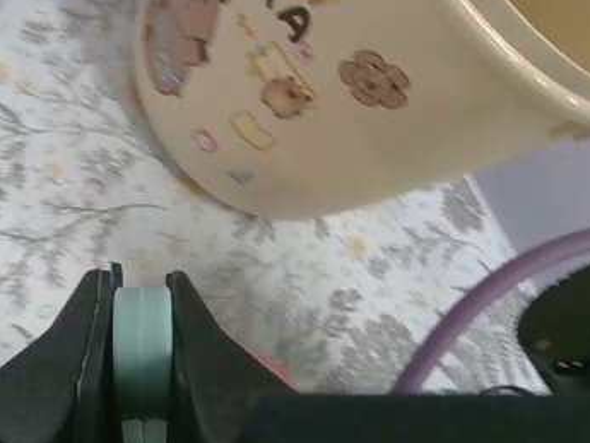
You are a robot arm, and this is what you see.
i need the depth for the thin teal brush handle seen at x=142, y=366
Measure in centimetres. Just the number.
11.0
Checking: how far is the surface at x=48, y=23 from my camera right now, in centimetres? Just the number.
43.7
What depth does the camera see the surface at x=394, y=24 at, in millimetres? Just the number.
306
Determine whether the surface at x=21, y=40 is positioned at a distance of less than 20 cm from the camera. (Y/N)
N
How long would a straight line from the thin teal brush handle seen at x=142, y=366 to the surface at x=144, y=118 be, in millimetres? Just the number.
374
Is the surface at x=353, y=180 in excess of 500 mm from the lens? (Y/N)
N
